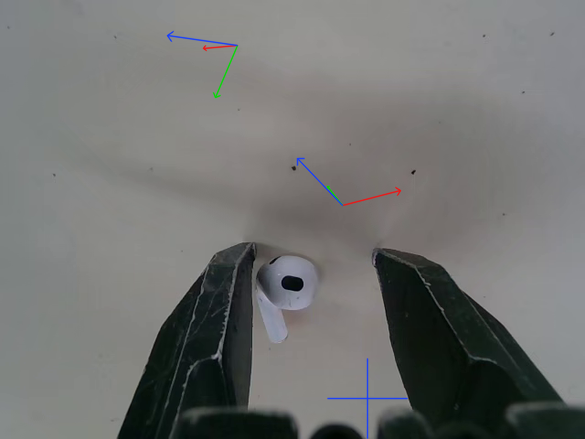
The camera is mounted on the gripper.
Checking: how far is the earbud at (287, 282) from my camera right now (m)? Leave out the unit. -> 0.105
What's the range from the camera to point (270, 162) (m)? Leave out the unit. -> 0.098
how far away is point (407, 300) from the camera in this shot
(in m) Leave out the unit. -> 0.082
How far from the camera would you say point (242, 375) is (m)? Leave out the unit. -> 0.073
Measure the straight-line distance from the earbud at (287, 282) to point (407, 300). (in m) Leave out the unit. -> 0.036
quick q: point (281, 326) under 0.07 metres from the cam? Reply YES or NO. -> NO
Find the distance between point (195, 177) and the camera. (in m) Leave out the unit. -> 0.100
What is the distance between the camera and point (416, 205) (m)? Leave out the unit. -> 0.101
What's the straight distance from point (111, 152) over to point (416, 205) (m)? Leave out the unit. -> 0.086
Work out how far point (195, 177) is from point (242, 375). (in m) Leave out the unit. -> 0.054
